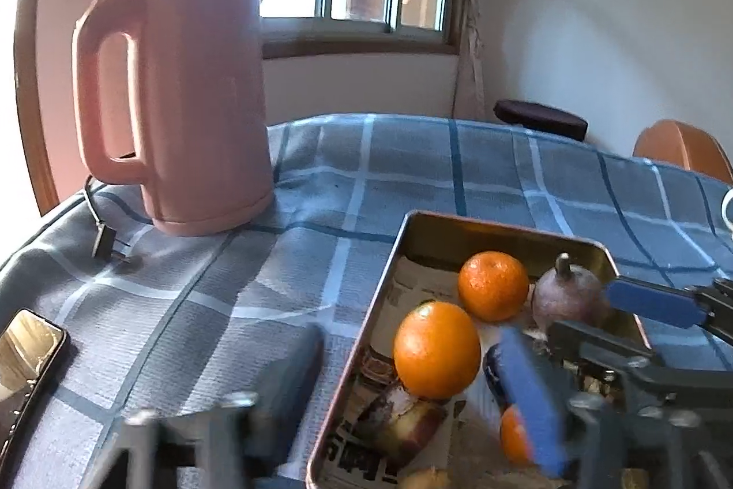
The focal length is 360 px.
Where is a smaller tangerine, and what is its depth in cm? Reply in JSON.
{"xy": [494, 284], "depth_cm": 21.0}
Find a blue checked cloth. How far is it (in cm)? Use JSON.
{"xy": [465, 163], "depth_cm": 39.5}
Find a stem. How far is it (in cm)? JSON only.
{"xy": [564, 264], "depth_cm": 19.2}
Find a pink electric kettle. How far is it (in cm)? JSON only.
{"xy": [188, 105], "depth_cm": 23.1}
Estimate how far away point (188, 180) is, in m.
0.257
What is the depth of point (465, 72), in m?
2.282
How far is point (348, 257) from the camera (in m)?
0.269
